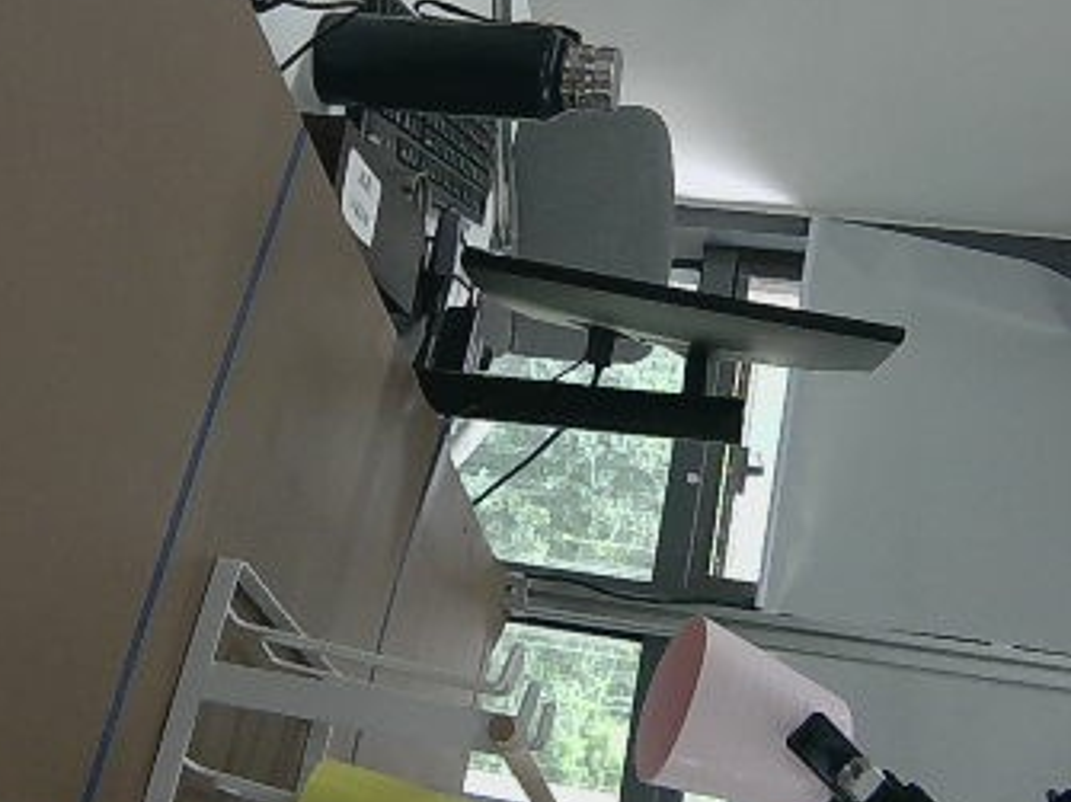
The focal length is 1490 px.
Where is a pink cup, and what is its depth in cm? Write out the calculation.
Position in the image: (733, 710)
Opposite edges: (720, 796), (772, 655)
Apparent size = sqrt((772 - 720)^2 + (796 - 655)^2) = 150 px
Actual size ≈ 6.9 cm
Depth = focal length * actual size / apparent size = 1490 * 6.9 / 150 = 68.5 cm
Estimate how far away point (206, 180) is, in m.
0.71
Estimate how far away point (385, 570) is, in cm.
109.2
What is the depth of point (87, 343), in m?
0.62
